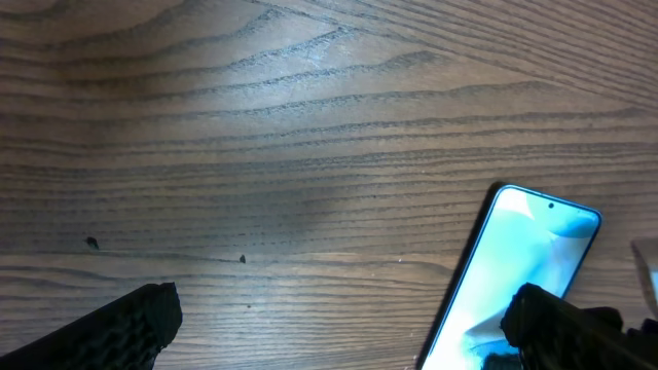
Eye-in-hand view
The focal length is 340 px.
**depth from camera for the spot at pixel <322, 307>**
0.203m

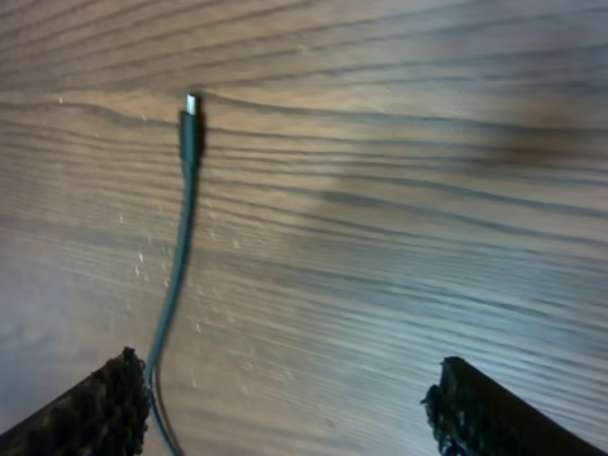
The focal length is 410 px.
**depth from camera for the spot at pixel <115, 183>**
0.208m

